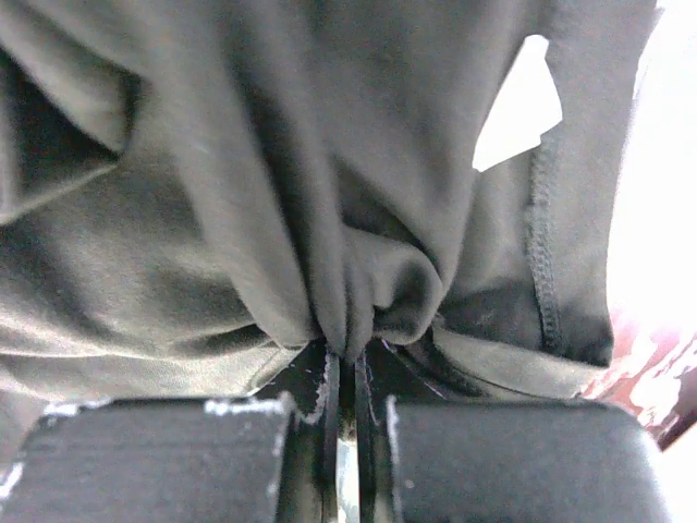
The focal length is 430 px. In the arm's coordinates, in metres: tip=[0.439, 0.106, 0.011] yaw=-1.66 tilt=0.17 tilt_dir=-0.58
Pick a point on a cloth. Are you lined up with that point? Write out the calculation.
Cloth: pixel (241, 182)
Spot straight below the gripper: (347, 321)
Gap right in the picture ≈ -0.025 m
Gap up in the picture ≈ 0.060 m
Picture right, in the arm's axes = (cos(yaw), sin(yaw)) = (cos(-1.66), sin(-1.66)) = (-0.089, -0.996)
Picture up, in the arm's axes = (-sin(yaw), cos(yaw)) = (0.996, -0.089)
Move = gap right · picture right + gap up · picture up = -0.025 · (-0.089, -0.996) + 0.060 · (0.996, -0.089) = (0.062, 0.020) m
Goal = tip + move = (0.439, 0.106) + (0.062, 0.020) = (0.501, 0.126) m
Distance to move = √(0.062² + 0.020²) = 0.065 m
Lined up (within 0.02 m)? 0.065 ≥ 0.02, so no
